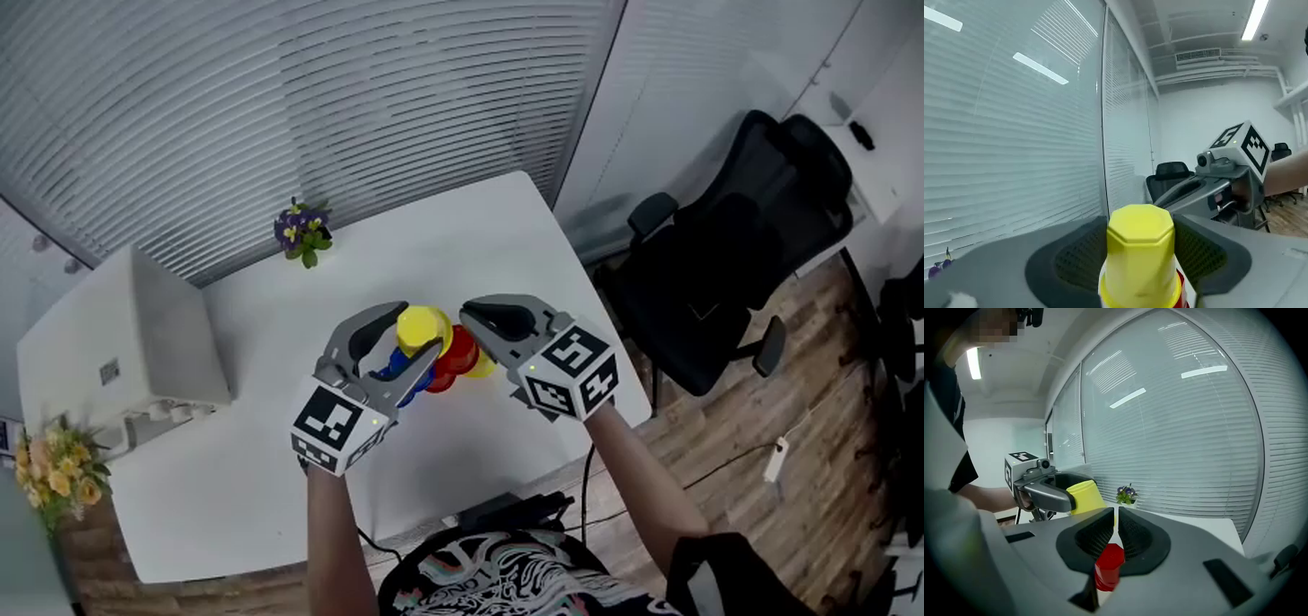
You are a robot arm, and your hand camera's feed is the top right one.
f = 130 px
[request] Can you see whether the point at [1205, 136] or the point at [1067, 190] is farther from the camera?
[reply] the point at [1205, 136]
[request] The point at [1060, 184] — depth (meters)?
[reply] 0.47 meters
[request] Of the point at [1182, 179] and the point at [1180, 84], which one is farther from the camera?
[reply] the point at [1180, 84]
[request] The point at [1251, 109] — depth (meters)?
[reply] 1.90 meters
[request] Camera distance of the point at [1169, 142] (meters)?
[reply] 2.58 meters
